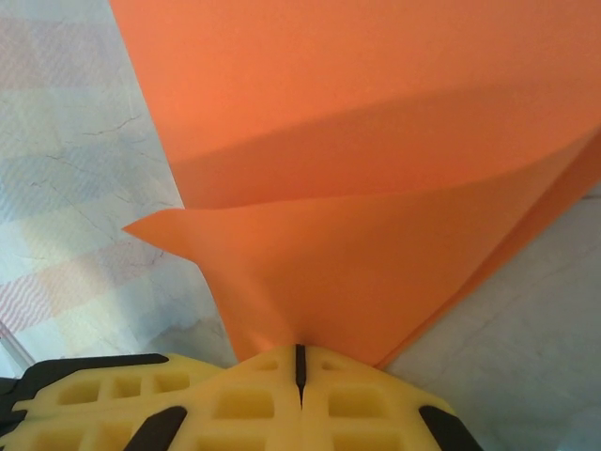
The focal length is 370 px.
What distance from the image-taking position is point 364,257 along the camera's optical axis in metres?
0.070

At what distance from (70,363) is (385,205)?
0.352ft

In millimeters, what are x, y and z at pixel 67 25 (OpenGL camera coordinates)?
(-71, 62, -114)

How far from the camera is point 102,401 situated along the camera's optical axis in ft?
0.318

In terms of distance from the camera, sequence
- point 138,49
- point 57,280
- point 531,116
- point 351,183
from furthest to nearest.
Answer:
1. point 57,280
2. point 138,49
3. point 351,183
4. point 531,116

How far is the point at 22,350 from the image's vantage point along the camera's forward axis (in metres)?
0.435

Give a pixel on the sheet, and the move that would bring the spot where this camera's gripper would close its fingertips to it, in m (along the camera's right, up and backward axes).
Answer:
[376,188], offset (0.013, 0.042, 0.028)

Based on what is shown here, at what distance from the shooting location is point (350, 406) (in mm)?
71

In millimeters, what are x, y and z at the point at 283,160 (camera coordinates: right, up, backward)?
(-3, 14, -77)

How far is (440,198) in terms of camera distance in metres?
0.057

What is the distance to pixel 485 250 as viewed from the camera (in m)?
0.056

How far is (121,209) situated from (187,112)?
6.0 cm

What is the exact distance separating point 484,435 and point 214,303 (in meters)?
0.078

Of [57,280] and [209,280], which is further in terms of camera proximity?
[57,280]

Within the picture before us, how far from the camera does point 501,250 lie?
5.5 centimetres

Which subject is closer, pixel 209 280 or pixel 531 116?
pixel 531 116

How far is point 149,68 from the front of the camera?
0.094 metres

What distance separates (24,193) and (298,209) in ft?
0.658
